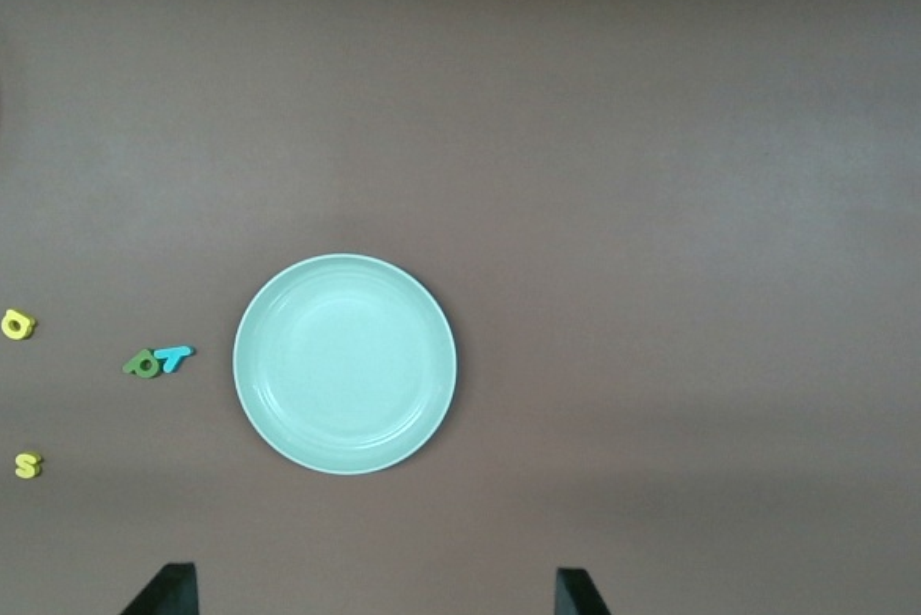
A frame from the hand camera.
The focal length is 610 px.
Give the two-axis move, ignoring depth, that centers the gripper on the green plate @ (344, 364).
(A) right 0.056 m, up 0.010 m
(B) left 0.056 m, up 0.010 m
B
